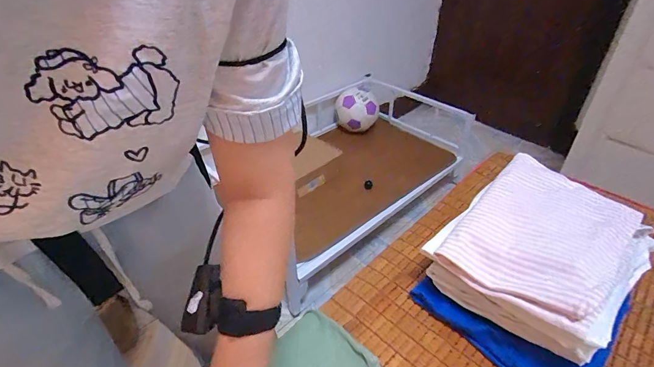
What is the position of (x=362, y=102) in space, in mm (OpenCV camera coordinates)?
(161, -360, 1618)

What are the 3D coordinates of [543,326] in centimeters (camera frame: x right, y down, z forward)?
(27.1, 17.9, 44.3)

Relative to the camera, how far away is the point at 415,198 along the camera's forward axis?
1685mm

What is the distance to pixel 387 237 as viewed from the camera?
57.46 inches

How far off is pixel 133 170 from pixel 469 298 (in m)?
0.473

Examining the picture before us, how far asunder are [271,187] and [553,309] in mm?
362

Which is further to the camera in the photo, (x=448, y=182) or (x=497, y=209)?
(x=448, y=182)

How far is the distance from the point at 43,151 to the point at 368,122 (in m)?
1.512

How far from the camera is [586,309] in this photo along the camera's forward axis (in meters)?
0.393

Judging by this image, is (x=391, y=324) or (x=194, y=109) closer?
(x=194, y=109)

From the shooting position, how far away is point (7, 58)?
0.638ft

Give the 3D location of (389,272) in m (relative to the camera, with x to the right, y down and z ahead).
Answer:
(0.113, 0.159, 0.649)

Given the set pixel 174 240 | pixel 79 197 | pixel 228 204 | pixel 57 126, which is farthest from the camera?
pixel 174 240

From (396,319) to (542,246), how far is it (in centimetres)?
24.3

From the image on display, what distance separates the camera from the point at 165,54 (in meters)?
0.210

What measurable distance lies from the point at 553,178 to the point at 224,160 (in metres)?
0.561

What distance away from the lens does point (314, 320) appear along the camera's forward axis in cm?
55.9

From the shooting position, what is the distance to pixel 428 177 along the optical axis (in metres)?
1.719

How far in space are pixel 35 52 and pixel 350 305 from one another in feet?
1.684

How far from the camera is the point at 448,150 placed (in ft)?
5.498

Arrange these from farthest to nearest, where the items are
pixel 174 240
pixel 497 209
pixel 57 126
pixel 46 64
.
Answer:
pixel 497 209
pixel 174 240
pixel 57 126
pixel 46 64

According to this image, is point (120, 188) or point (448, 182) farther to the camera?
point (448, 182)

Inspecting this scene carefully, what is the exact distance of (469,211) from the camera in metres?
0.569
